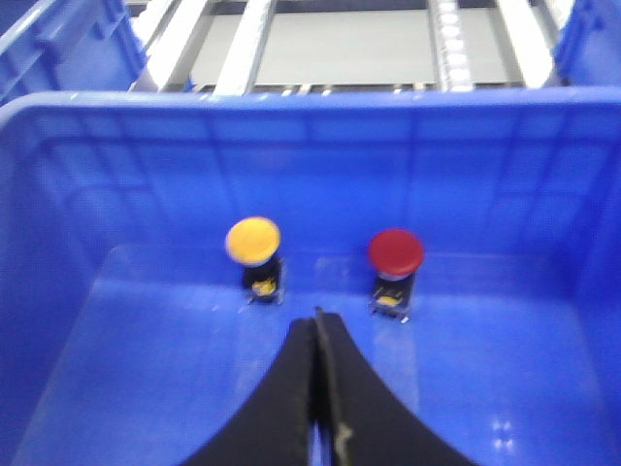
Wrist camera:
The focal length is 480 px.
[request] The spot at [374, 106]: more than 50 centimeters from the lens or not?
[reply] No.
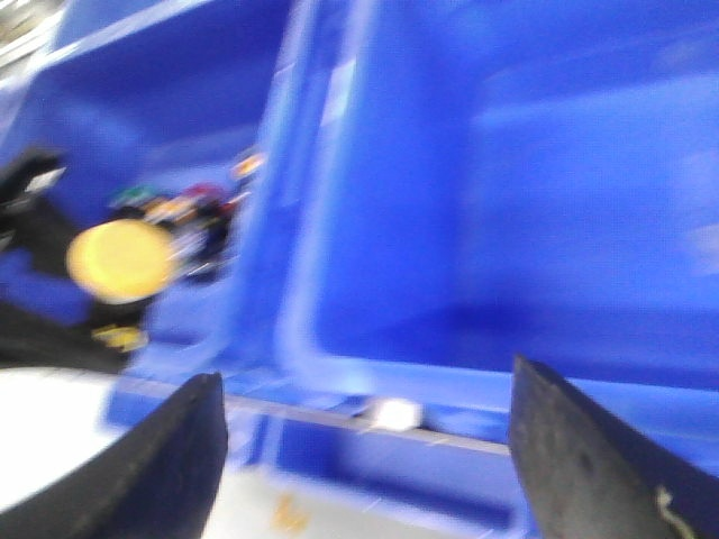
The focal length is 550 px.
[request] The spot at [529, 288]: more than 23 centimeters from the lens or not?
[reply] Yes.
